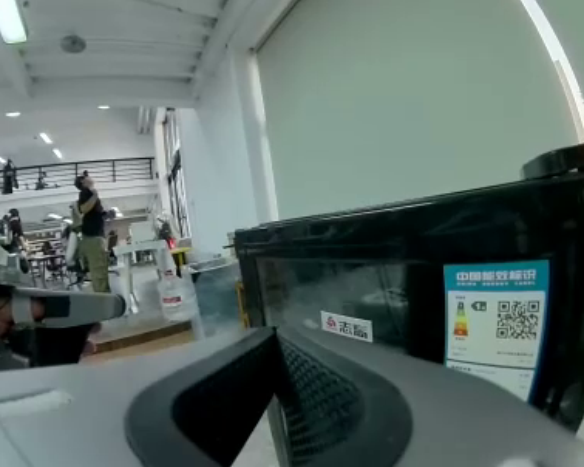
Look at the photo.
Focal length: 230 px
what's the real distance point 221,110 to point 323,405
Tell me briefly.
About 2.47 m.
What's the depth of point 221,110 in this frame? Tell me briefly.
Estimated at 2.06 m.
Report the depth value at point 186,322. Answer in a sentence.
The camera is 2.28 m from point 186,322.
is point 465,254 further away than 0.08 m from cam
Yes
